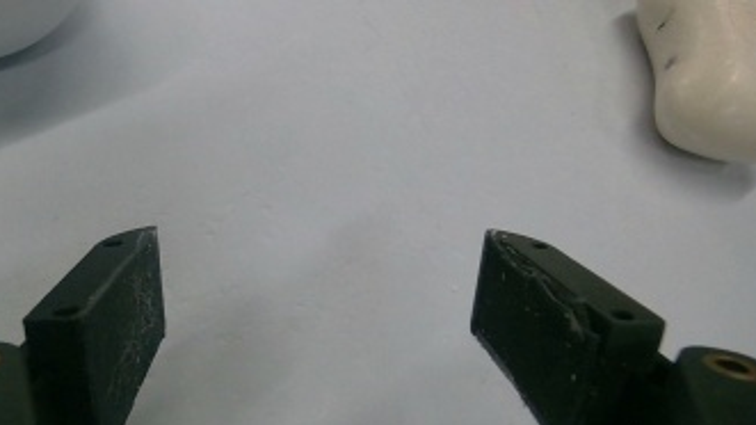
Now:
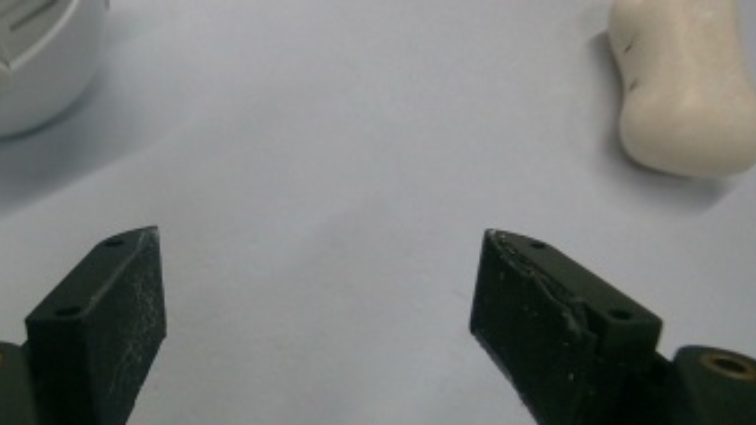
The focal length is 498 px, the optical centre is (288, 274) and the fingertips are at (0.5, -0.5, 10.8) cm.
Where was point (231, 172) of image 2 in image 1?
[239, 128]
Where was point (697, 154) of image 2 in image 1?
[745, 134]
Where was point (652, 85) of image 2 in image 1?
[694, 61]
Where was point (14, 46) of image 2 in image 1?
out of view
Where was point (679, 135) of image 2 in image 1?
[726, 114]
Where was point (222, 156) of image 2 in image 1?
[228, 110]
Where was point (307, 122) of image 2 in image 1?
[323, 79]
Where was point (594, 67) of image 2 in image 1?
[622, 47]
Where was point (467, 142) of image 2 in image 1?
[494, 114]
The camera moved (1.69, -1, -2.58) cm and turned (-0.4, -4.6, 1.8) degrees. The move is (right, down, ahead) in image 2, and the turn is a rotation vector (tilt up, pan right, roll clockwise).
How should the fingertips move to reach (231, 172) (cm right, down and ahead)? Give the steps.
Match in image 1: (239, 128)
Lens distortion: small
With the camera's turn undone = (239, 128) rotated by (0.4, 4.6, -1.8) degrees = (274, 126)
Parallax in y = 126 - 172 = -46 px
Pixels from centre = 126 - 274 = -148 px
Depth = (focal length × move down - pixels from centre × move ahead) / parallax = (498 × (-1) - (-148) × (-2.58)) / (-46) = (-498 - 381.84) / (-46) = -879.84 / (-46) = 19.1 cm
Right of the camera = (x - centre x) × depth / focal length = (231 - 288) × 19.1 / 498 = -2.2 cm
Down from the camera = (y - centre y) × depth / focal length = (172 - 274) × 19.1 / 498 = -3.9 cm
From the fingertips = (right, down, depth) - fingertips = (-2.2, -3.9, 19.1) - (0.5, -0.5, 10.8) = (-2.7, -3.4, 8.3) cm
Would closing now pinch that exact spot? no
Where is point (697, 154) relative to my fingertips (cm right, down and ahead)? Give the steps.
Match in image 1: (745, 134)
Lens distortion: small
With the camera's turn undone = (745, 134) rotated by (0.4, 4.6, -1.8) degrees = (821, 102)
Parallax in x = 821 - 697 = 124 px
Pixels from centre = 821 - 288 = 533 px
Depth = (focal length × move right - pixels from centre × move ahead) / parallax = (498 × 1.69 - 533 × (-2.58)) / 124 = (841.62 - (-1375.14)) / 124 = 2216.76 / 124 = 17.9 cm
Right of the camera ≈ 14.9 cm
Down from the camera ≈ -4.4 cm
From the fingertips = (right, down, depth) - fingertips = (14.9, -4.4, 17.9) - (0.5, -0.5, 10.8) = (14.4, -3.9, 7.1) cm
Would closing now pinch that exact spot? no
